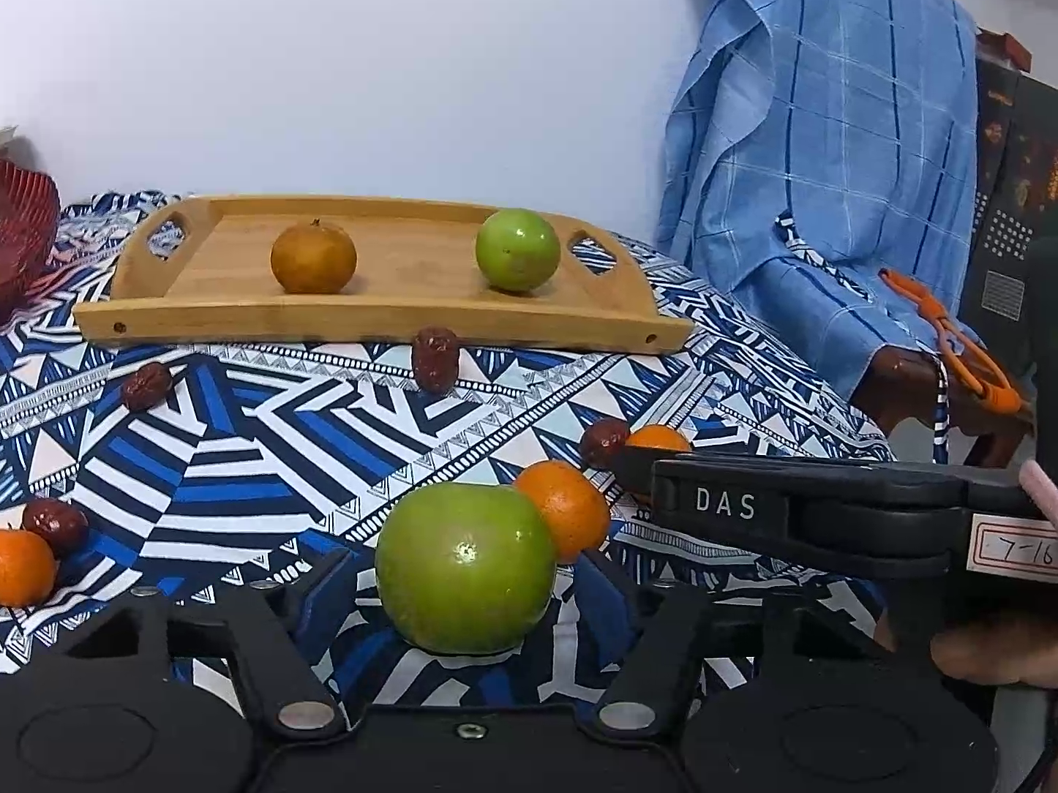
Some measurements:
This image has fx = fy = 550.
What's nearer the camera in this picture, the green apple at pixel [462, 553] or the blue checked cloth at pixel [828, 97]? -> The green apple
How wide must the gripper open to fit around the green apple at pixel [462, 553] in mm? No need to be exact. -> 49 millimetres
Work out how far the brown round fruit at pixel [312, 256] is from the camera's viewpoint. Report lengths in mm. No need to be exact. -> 294 millimetres
